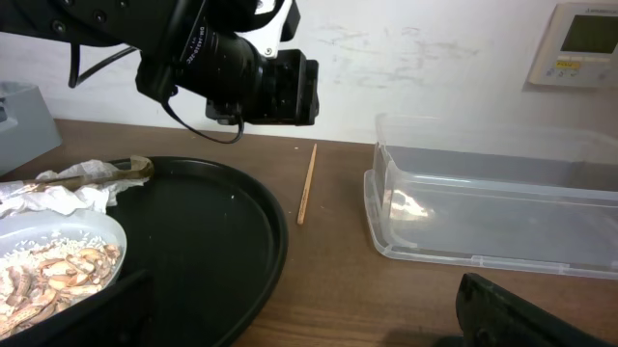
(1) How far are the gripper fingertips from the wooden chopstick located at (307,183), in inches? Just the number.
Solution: 15.2
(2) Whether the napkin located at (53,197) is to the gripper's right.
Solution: No.
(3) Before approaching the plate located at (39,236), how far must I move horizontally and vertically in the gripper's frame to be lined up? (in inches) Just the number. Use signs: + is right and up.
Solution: (-10.9, -4.8)
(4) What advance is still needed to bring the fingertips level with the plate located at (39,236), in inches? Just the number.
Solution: 7.4
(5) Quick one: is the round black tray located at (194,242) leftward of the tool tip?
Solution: Yes.
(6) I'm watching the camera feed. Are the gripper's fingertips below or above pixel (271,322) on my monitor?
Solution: Above.
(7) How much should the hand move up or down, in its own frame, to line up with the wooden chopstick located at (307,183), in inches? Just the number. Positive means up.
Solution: -5.6
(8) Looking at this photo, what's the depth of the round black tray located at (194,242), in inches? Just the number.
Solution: 13.8
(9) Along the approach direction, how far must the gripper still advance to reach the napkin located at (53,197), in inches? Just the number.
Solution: 9.1
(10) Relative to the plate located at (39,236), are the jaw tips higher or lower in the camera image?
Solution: Lower.
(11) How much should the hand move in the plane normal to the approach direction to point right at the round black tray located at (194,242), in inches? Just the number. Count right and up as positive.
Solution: (-5.0, -5.8)
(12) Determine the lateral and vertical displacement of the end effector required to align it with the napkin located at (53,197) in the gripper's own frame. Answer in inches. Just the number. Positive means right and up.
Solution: (-11.2, -3.9)
